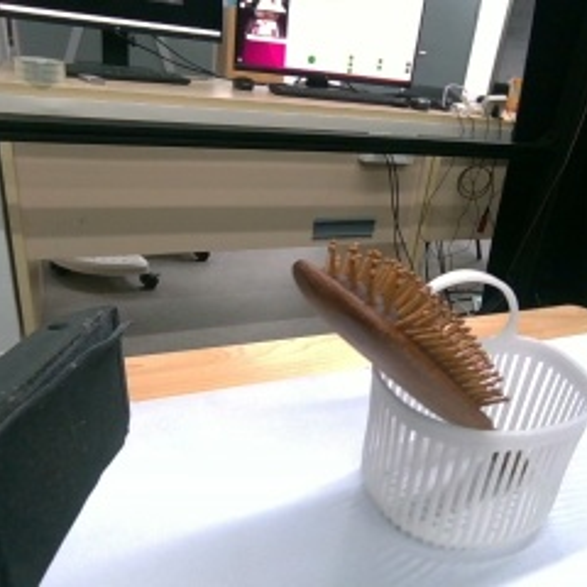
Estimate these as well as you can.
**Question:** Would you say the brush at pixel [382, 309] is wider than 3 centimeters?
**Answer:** Yes.

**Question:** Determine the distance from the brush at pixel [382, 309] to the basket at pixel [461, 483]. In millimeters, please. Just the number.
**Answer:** 123

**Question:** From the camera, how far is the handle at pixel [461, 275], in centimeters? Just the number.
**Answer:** 32.6

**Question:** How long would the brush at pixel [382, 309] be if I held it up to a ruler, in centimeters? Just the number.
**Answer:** 10.6

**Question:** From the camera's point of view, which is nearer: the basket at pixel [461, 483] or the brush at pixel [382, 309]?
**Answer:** brush

